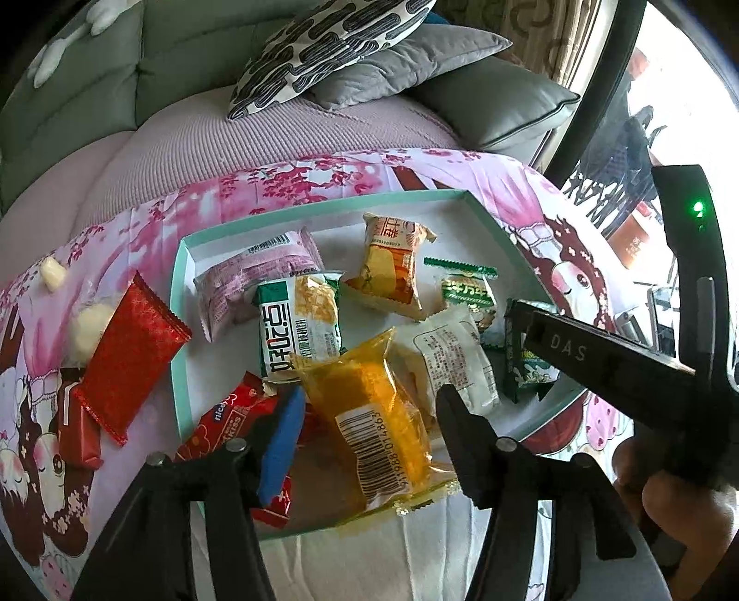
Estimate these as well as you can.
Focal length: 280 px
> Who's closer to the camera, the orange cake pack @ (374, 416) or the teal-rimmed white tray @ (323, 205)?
The orange cake pack.
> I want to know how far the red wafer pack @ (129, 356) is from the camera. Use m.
~0.135 m.
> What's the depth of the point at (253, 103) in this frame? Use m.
~0.335 m.
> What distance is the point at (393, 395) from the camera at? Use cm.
~13.1 cm.
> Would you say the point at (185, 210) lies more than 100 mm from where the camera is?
Yes.
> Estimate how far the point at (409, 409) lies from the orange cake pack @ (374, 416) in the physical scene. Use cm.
~1.9 cm.
